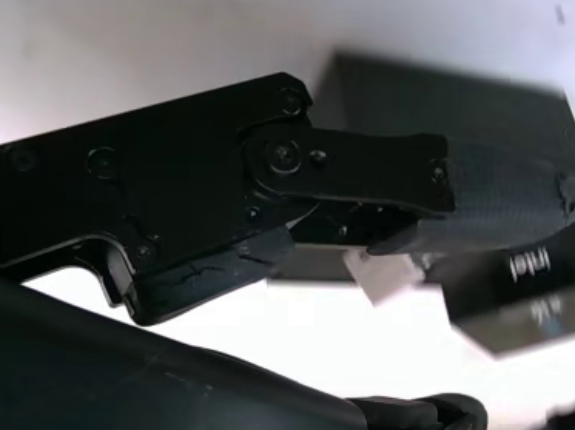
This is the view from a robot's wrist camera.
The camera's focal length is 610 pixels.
<question>camera to the box at (469, 107) distance pls
Round it.</question>
<answer>19 cm</answer>
<question>camera to the spot at pixel (73, 228) distance pls
Round it.</question>
<answer>8 cm</answer>
<question>camera to the spot at pixel (36, 13) distance pls
Round it.</question>
<answer>16 cm</answer>
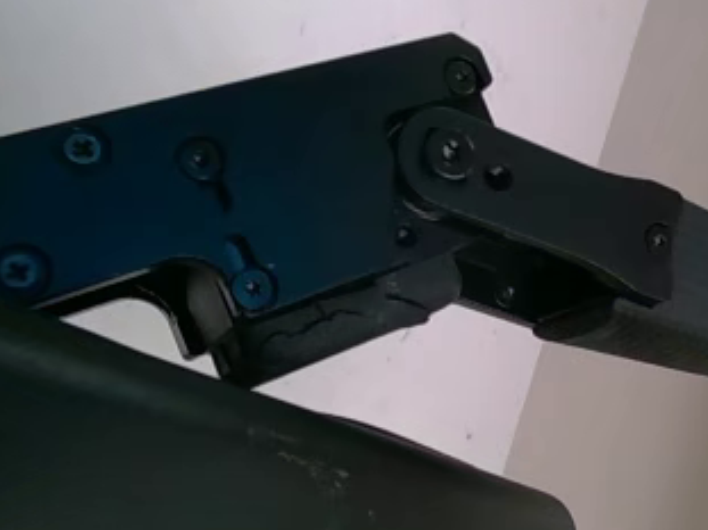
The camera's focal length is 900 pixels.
<question>camera to the spot at pixel (64, 267) distance pls
Round it.</question>
<answer>7 cm</answer>
<question>camera to the spot at pixel (137, 205) distance pls
Round it.</question>
<answer>8 cm</answer>
<question>camera to the spot at pixel (474, 189) distance pls
Round it.</question>
<answer>9 cm</answer>
